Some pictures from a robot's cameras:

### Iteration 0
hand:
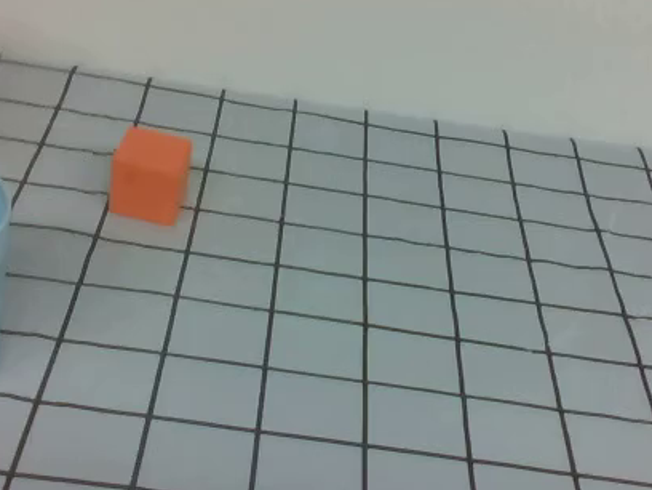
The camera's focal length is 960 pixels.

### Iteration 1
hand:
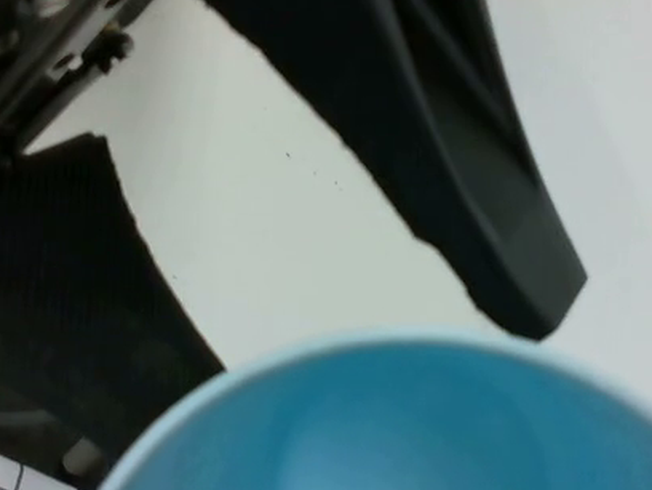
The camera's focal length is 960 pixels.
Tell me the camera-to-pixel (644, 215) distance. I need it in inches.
22.5 inches.
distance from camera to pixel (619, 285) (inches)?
22.4 inches.
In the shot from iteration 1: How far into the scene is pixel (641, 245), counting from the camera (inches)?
22.4 inches.
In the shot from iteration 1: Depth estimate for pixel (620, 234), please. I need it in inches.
22.6 inches.
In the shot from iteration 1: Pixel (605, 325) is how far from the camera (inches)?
22.4 inches.
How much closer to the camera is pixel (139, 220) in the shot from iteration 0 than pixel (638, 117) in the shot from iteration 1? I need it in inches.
5.5 inches.
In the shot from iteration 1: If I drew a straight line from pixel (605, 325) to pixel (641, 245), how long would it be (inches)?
2.0 inches.
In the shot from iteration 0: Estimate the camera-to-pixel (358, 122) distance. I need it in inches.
21.3 inches.
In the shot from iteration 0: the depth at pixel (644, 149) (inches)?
22.6 inches.
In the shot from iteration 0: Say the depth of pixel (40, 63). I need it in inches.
20.7 inches.
